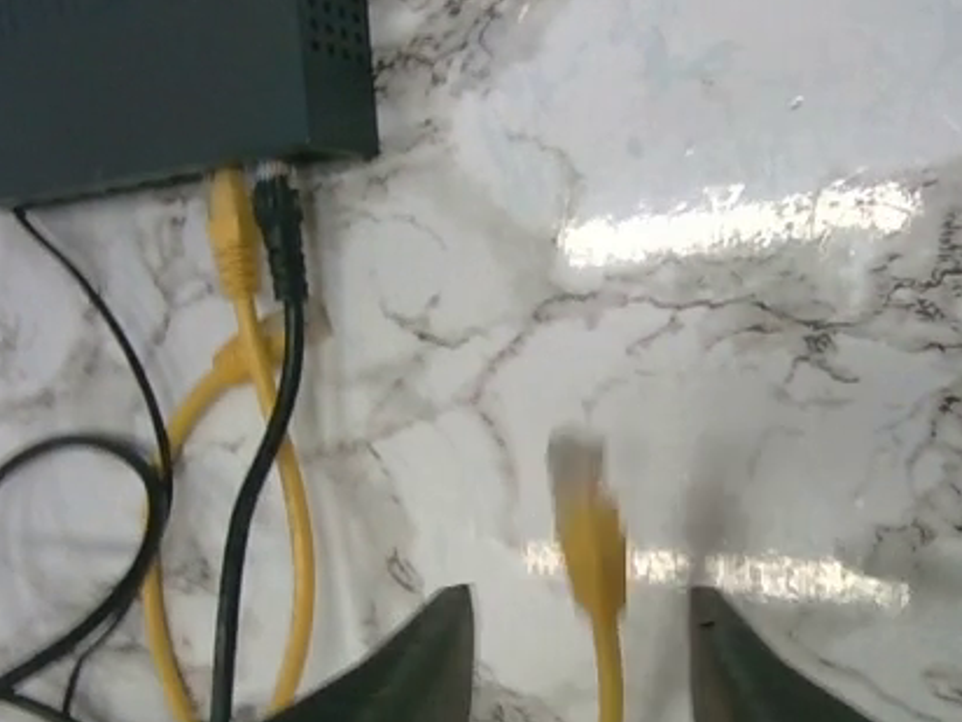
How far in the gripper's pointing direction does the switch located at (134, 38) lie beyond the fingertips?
The switch located at (134, 38) is 0.167 m ahead.

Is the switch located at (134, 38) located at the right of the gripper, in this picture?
Nope.

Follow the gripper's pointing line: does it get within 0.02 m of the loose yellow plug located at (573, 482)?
Nope.

